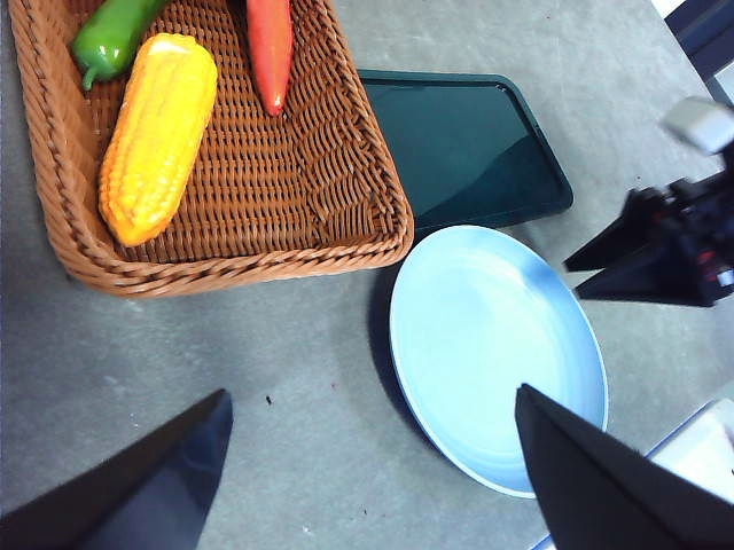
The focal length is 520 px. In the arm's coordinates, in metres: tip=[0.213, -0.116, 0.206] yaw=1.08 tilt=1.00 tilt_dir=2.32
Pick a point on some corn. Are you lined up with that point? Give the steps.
Corn: at (164, 117)
Going straight down, the gripper lands at: (214, 513)
Gap right in the picture ≈ -0.070 m
Gap up in the picture ≈ 0.182 m
Picture right, in the arm's axes = (cos(yaw), sin(yaw)) = (cos(1.08), sin(1.08)) = (0.471, 0.882)
Picture up, in the arm's axes = (-sin(yaw), cos(yaw)) = (-0.882, 0.471)
Move = gap right × picture right + gap up × picture up = -0.070 × (0.471, 0.882) + 0.182 × (-0.882, 0.471) = (-0.193, 0.024) m
New position = tip + move = (0.213, -0.116) + (-0.193, 0.024) = (0.020, -0.092) m
Length of the move = √((-0.193)² + 0.024²) = 0.194 m
Lined up (within 0.02 m)? 0.194 ≥ 0.02, so no
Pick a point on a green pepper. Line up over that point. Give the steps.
Green pepper: at (106, 45)
Going straight down, the gripper lands at: (214, 513)
Gap right in the picture ≈ -0.111 m
Gap up in the picture ≈ 0.234 m
Picture right, in the arm's axes = (cos(yaw), sin(yaw)) = (cos(1.08), sin(1.08)) = (0.471, 0.882)
Picture up, in the arm's axes = (-sin(yaw), cos(yaw)) = (-0.882, 0.471)
Move = gap right × picture right + gap up × picture up = -0.111 × (0.471, 0.882) + 0.234 × (-0.882, 0.471) = (-0.259, 0.012) m
New position = tip + move = (0.213, -0.116) + (-0.259, 0.012) = (-0.046, -0.104) m
Length of the move = √((-0.259)² + 0.012²) = 0.259 m
Already lined up (within 0.02 m)? 0.259 ≥ 0.02, so no
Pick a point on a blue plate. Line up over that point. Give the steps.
Blue plate: at (485, 321)
Going straight down, the gripper lands at: (214, 513)
Gap right in the picture ≈ 0.187 m
Gap up in the picture ≈ 0.149 m
Picture right, in the arm's axes = (cos(yaw), sin(yaw)) = (cos(1.08), sin(1.08)) = (0.471, 0.882)
Picture up, in the arm's axes = (-sin(yaw), cos(yaw)) = (-0.882, 0.471)
Move = gap right × picture right + gap up × picture up = 0.187 × (0.471, 0.882) + 0.149 × (-0.882, 0.471) = (-0.043, 0.235) m
New position = tip + move = (0.213, -0.116) + (-0.043, 0.235) = (0.170, 0.119) m
Length of the move = √((-0.043)² + 0.235²) = 0.239 m
Already lined up (within 0.02 m)? 0.239 ≥ 0.02, so no
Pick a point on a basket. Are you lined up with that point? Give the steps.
Basket: at (294, 195)
Going straight down, the gripper lands at: (214, 513)
Gap right in the picture ≈ 0.018 m
Gap up in the picture ≈ 0.200 m
Picture right, in the arm's axes = (cos(yaw), sin(yaw)) = (cos(1.08), sin(1.08)) = (0.471, 0.882)
Picture up, in the arm's axes = (-sin(yaw), cos(yaw)) = (-0.882, 0.471)
Move = gap right × picture right + gap up × picture up = 0.018 × (0.471, 0.882) + 0.200 × (-0.882, 0.471) = (-0.168, 0.110) m
New position = tip + move = (0.213, -0.116) + (-0.168, 0.110) = (0.045, -0.006) m
Length of the move = √((-0.168)² + 0.110²) = 0.201 m
Lined up (within 0.02 m)? 0.201 ≥ 0.02, so no
